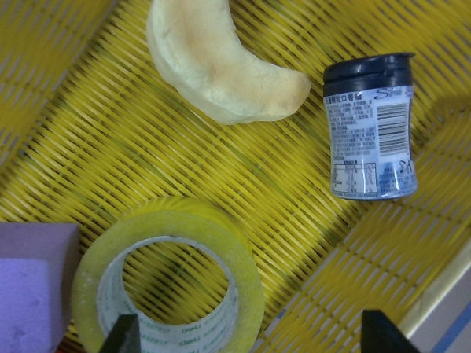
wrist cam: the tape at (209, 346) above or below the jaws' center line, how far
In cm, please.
4.8 down

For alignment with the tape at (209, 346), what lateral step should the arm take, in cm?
2.0 left

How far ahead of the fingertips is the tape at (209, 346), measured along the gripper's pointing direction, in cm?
6.6

